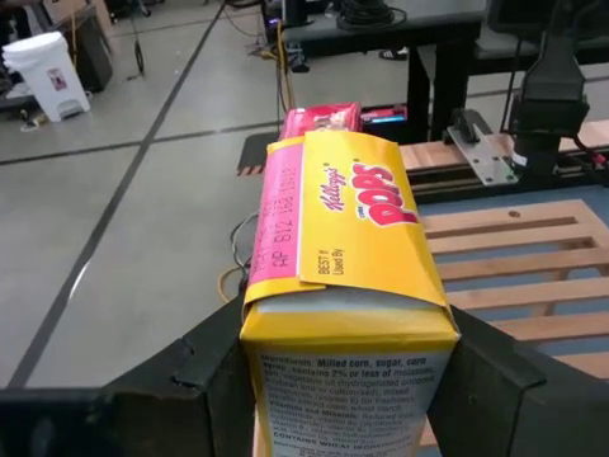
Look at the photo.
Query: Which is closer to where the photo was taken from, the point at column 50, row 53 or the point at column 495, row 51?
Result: the point at column 495, row 51
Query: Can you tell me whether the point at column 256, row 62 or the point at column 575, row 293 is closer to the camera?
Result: the point at column 575, row 293
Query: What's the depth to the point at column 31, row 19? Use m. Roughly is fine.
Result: about 3.8m
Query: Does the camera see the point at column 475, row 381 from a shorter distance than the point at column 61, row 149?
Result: yes
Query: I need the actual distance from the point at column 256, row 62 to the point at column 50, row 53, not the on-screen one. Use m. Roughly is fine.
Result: about 1.8m
